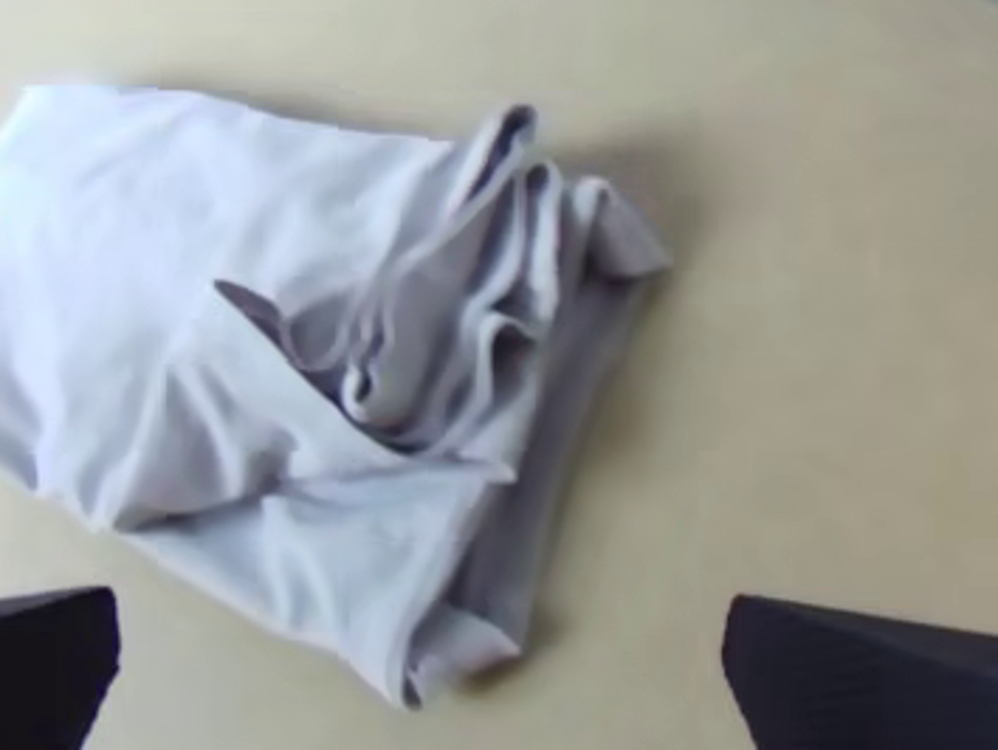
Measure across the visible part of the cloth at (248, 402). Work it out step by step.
True size ≈ 18.7 cm
Edge pixels: (162, 560), (394, 137)
Apparent size = √((394 - 162)² + (560 - 137)²) = 482 px
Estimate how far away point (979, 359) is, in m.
0.309
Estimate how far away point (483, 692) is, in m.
0.312
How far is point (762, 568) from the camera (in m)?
0.303
